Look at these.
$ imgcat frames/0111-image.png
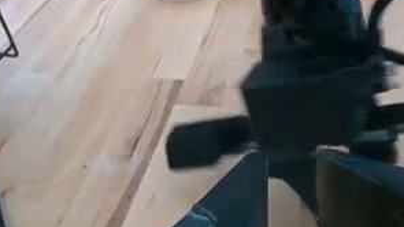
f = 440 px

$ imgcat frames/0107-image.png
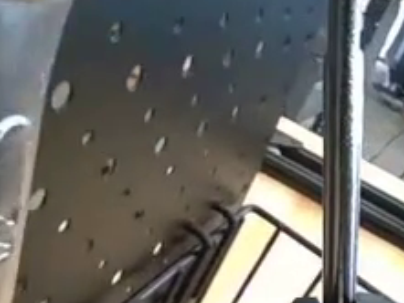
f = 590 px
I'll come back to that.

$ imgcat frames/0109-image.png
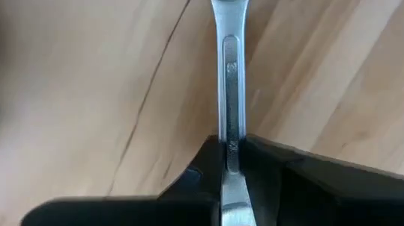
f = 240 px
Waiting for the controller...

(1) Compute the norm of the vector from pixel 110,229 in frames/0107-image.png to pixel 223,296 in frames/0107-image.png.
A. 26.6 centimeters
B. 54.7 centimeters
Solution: A
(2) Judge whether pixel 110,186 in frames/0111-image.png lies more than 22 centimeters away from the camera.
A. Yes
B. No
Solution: A
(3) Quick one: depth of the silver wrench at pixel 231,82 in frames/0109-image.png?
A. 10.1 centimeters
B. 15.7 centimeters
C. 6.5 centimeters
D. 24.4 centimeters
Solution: A
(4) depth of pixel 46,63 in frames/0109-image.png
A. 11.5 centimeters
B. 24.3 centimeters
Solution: A
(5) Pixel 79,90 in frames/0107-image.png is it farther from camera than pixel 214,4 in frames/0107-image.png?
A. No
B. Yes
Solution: A
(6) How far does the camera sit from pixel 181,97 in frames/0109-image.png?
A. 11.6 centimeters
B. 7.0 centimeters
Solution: A
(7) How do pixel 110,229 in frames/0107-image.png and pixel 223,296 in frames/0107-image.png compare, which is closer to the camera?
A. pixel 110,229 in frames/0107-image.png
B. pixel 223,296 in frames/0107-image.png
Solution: A
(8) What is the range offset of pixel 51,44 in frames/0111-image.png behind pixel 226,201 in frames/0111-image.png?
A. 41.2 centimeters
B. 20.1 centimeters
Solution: A
